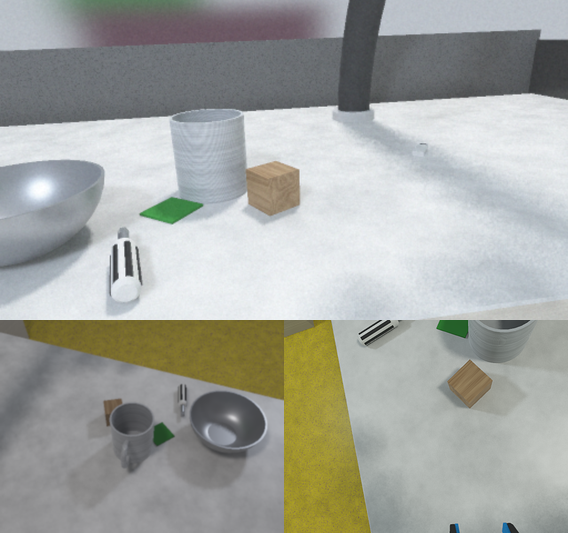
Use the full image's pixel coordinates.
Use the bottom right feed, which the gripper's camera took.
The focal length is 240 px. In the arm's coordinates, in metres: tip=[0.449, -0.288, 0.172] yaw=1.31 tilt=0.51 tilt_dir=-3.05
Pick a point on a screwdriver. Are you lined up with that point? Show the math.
Screwdriver: pixel (376, 331)
Going straight down, the gripper lands at: (475, 475)
Gap right in the image ≈ -0.139 m
Gap up in the image ≈ 0.218 m
Image right, in the arm's axes = (cos(yaw), sin(yaw)) = (cos(1.31), sin(1.31)) = (0.258, 0.966)
Image up, in the arm's axes = (-sin(yaw), cos(yaw)) = (-0.966, 0.258)
Move = gap right × image right + gap up × image up = -0.139 × (0.258, 0.966) + 0.218 × (-0.966, 0.258) = (-0.246, -0.078) m
Target = tip + move = (0.449, -0.288) + (-0.246, -0.078) = (0.203, -0.366) m
Distance to move = √((-0.246)² + (-0.078)²) = 0.258 m
Lined up (within 0.02 m)? 0.258 ≥ 0.02, so no
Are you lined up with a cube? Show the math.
Cube: pixel (470, 383)
Going straight down, the gripper lands at: (475, 475)
Gap right in the image ≈ -0.002 m
Gap up in the image ≈ 0.120 m
Image right, in the arm's axes = (cos(yaw), sin(yaw)) = (cos(1.31), sin(1.31)) = (0.258, 0.966)
Image up, in the arm's axes = (-sin(yaw), cos(yaw)) = (-0.966, 0.258)
Move = gap right × image right + gap up × image up = -0.002 × (0.258, 0.966) + 0.120 × (-0.966, 0.258) = (-0.116, 0.029) m
Target = tip + move = (0.449, -0.288) + (-0.116, 0.029) = (0.333, -0.259) m
Distance to move = √((-0.116)² + 0.029²) = 0.120 m
Lined up (within 0.02 m)? 0.120 ≥ 0.02, so no
